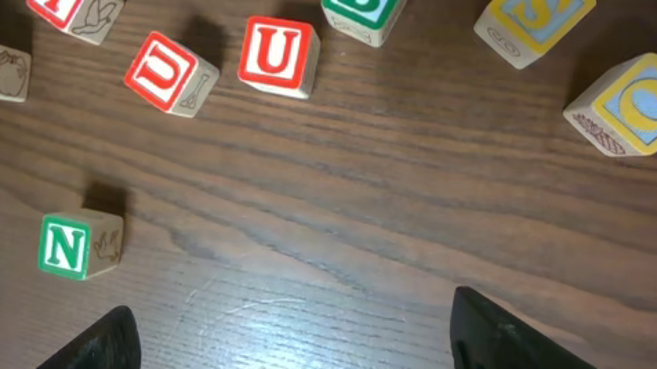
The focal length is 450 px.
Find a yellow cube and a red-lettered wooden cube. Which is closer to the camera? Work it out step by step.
Yellow cube: pixel (639, 105), depth: about 17.0 cm
Red-lettered wooden cube: pixel (170, 76), depth: about 21.5 cm
Comparison: 17.0 < 21.5
Answer: yellow cube
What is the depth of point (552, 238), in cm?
20.5
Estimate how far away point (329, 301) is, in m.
0.23
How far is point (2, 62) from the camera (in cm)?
24.7
